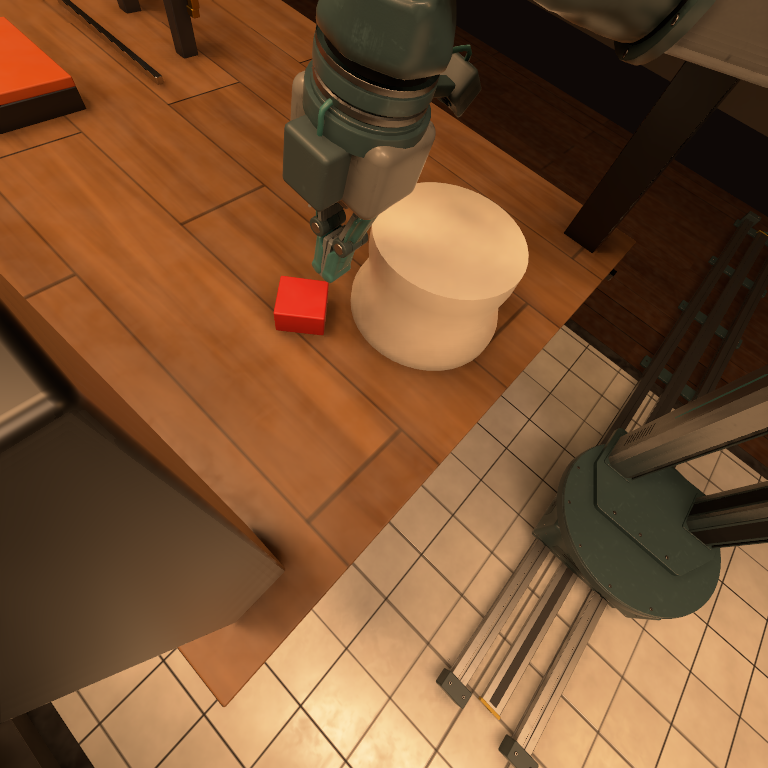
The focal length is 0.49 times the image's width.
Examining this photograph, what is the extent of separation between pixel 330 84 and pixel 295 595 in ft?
1.08

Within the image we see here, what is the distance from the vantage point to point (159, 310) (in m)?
0.40

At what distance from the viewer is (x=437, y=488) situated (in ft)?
3.98

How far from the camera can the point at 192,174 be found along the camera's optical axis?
49.6 cm

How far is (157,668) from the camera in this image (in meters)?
0.91

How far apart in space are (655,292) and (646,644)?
1451 mm

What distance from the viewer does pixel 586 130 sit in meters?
2.40

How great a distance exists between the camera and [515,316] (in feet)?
1.56

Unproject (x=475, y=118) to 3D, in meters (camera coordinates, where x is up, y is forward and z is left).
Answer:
(1.520, 2.259, -0.524)

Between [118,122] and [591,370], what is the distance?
156.1 cm

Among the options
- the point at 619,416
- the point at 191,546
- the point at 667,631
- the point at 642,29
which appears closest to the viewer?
the point at 191,546

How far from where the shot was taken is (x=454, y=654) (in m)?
1.02

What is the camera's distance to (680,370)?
1.59 metres

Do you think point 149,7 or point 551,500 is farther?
point 551,500

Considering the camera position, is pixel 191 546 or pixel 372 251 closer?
pixel 191 546

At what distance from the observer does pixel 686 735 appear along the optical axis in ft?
3.35

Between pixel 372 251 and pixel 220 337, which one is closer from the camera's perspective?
pixel 372 251

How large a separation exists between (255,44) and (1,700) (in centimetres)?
87.2

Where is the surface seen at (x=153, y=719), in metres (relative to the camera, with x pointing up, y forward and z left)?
(-0.740, 0.871, 0.509)

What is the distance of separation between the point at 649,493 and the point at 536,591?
41.2cm

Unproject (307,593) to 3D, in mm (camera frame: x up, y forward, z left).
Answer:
(-163, 307, 59)

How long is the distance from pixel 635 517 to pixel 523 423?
0.44 m

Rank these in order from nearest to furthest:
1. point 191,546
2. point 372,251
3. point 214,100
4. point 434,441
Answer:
1. point 191,546
2. point 372,251
3. point 434,441
4. point 214,100
